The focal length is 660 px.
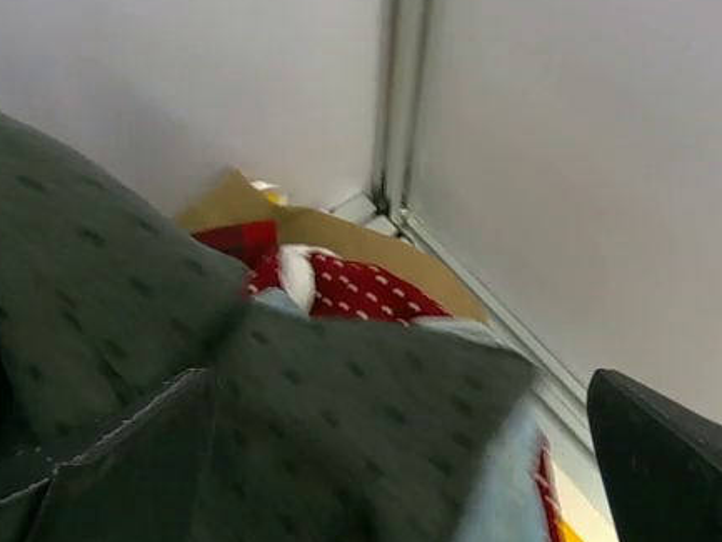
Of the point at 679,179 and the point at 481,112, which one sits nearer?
the point at 679,179

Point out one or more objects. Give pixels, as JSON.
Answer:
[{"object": "skirt", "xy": [70, 314]}]

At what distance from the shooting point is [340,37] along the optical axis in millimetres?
436

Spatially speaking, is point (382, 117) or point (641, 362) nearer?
point (641, 362)

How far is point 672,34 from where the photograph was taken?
1.003 feet

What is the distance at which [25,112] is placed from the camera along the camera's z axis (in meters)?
0.335

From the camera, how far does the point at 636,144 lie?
35.5 cm

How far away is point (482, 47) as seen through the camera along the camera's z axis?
41.6 centimetres

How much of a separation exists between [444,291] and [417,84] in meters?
0.158

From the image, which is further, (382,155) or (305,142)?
(382,155)

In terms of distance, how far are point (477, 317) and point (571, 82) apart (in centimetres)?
16.4

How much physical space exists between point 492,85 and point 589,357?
21.8 centimetres

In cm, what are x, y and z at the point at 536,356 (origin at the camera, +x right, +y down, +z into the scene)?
(14.2, 6.9, 51.7)

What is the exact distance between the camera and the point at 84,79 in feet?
1.122

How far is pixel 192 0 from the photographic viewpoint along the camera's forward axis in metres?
0.348

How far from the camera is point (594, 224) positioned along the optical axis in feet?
1.359

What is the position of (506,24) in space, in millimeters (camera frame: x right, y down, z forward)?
(87, -147, 390)

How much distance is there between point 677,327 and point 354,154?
0.932 ft
